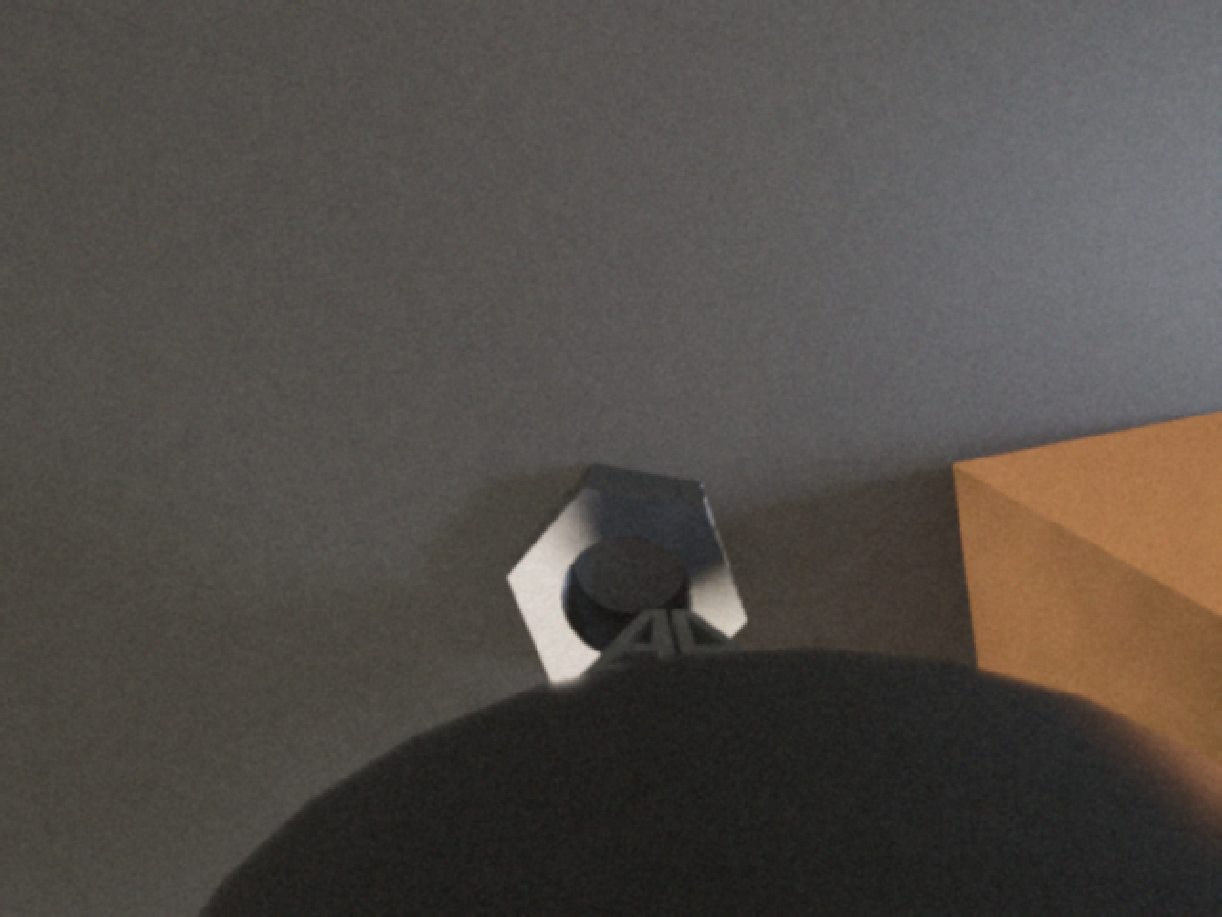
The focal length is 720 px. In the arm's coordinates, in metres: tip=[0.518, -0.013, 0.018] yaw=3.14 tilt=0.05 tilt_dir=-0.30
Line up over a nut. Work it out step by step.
Nut: pixel (600, 514)
Spot straight below the gripper: (665, 563)
Offset right in the picture ~ -0.012 m
Offset up in the picture ~ 0.017 m
Picture right, in the arm's axes = (cos(yaw), sin(yaw)) = (cos(3.14), sin(3.14)) = (-1.000, 0.002)
Picture up, in the arm's axes = (-sin(yaw), cos(yaw)) = (-0.002, -1.000)
Move = offset right * picture right + offset up * picture up = -0.012 * (-1.000, 0.002) + 0.017 * (-0.002, -1.000) = (0.012, -0.017) m
Target = tip + move = (0.518, -0.013) + (0.012, -0.017) = (0.530, -0.030) m
Length of the move = sqrt(0.012**2 + (-0.017)**2) = 0.021 m
Lined up already (within 0.02 m)? 0.021 >= 0.02, so no
